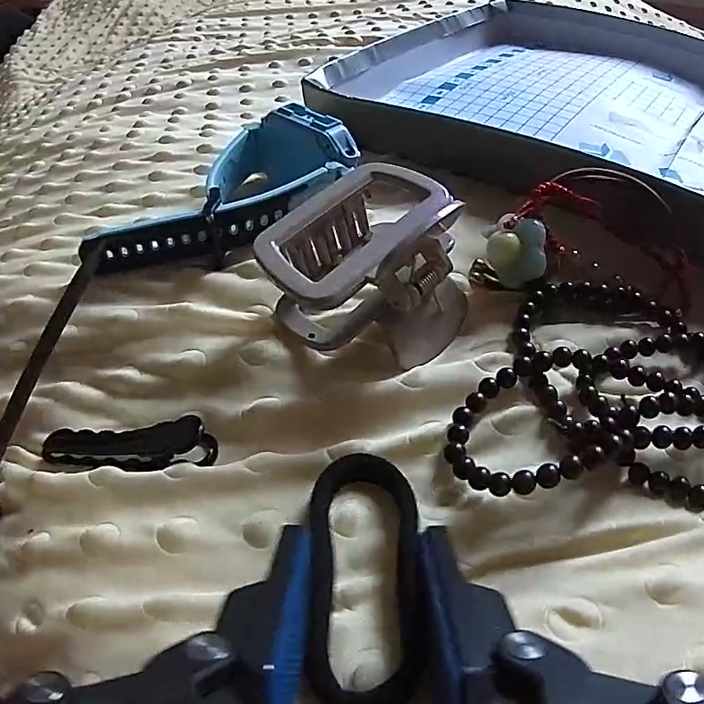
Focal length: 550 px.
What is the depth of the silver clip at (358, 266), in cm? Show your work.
Actual size ≈ 5.3 cm
Endpoints: (265, 271), (450, 263)
Size in the image = √((450 - 265)² + (271 - 263)²) = 185 px
Distance from the camera = focal length × actual size / size in the image = 550 × 5.3 / 185 = 15.8 cm
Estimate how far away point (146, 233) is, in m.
0.17
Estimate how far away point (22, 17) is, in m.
0.55
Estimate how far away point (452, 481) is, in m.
0.13
